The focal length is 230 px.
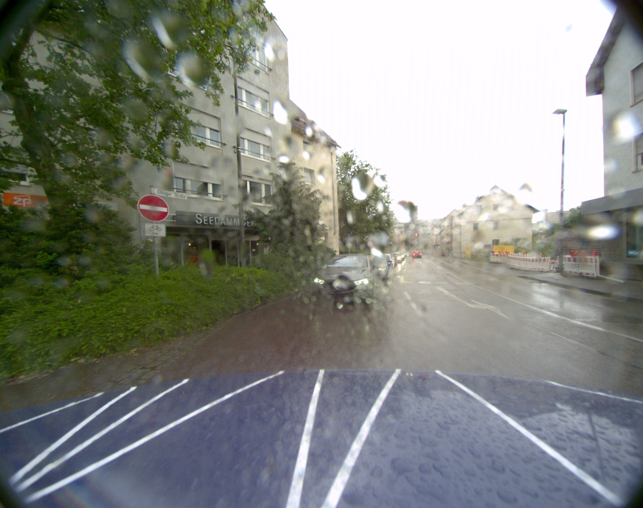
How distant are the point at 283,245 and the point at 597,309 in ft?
48.9

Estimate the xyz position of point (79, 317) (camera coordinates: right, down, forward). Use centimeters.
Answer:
(-402, 102, 374)

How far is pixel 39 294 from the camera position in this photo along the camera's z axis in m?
4.35

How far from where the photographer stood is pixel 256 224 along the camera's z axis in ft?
33.3

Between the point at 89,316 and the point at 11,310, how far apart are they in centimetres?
89

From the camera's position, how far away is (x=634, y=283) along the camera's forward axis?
9.51m

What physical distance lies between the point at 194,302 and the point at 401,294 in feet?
23.6

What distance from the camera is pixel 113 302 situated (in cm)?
429

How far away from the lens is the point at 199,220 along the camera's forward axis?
10.6 m

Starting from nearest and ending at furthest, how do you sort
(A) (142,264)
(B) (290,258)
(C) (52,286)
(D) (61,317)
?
1. (D) (61,317)
2. (C) (52,286)
3. (A) (142,264)
4. (B) (290,258)

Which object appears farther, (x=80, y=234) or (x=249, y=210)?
(x=249, y=210)

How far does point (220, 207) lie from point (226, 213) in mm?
422

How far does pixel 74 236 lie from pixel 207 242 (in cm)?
877

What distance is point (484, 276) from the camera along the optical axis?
3719 centimetres

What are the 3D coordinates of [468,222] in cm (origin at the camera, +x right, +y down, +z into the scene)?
(2449, -577, 3779)

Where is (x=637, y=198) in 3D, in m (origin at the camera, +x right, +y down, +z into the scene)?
(12.24, -2.25, 8.77)

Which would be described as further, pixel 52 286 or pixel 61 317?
pixel 52 286

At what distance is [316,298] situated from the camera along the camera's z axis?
23.1 feet

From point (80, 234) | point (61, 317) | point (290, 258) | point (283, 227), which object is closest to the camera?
point (61, 317)

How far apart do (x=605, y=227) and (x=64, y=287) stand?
63.9 ft

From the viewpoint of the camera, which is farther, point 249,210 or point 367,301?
point 249,210

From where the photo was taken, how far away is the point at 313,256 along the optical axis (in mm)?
10894

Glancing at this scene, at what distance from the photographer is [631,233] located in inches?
374
